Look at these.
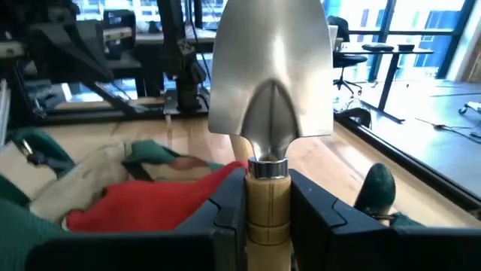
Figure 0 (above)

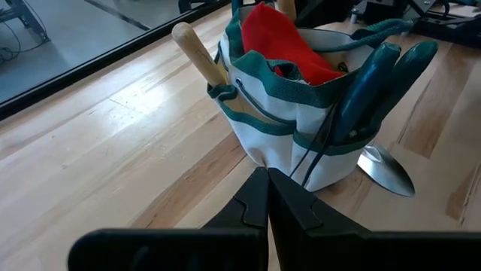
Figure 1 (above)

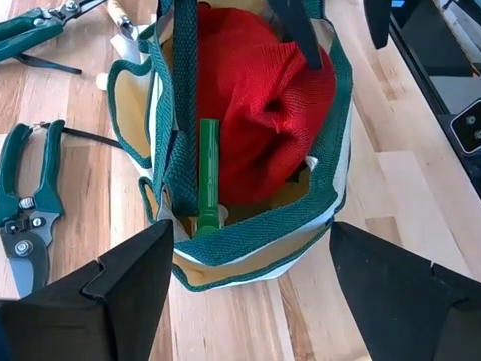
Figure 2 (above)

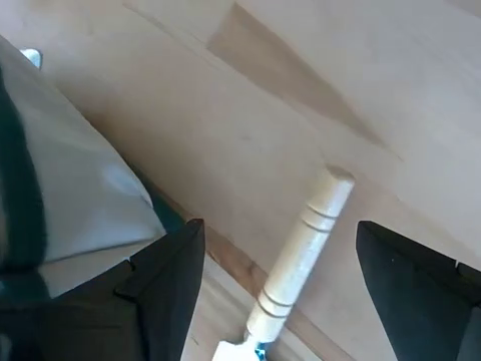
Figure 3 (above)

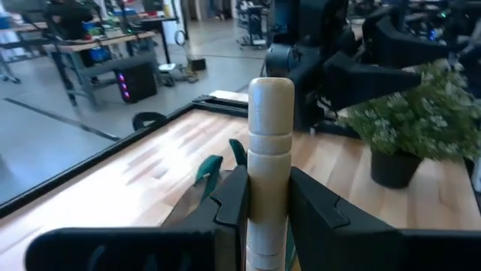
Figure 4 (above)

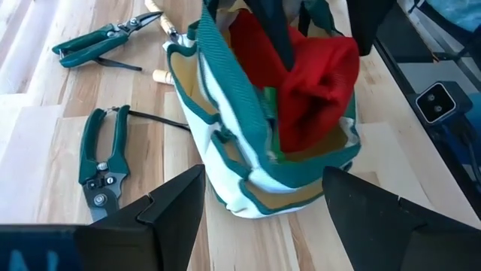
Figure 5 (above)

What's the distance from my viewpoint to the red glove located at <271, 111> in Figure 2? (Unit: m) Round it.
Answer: 0.16 meters or so.
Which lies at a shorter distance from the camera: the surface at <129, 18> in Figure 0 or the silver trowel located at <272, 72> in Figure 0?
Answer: The silver trowel located at <272, 72> in Figure 0 is closer to the camera.
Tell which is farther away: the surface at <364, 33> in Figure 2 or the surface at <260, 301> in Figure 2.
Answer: My answer is the surface at <364, 33> in Figure 2.
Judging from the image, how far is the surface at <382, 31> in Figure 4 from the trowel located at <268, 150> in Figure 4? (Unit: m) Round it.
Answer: roughly 0.26 meters
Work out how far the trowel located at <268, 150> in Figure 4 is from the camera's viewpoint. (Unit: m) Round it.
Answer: Maybe 0.09 meters.
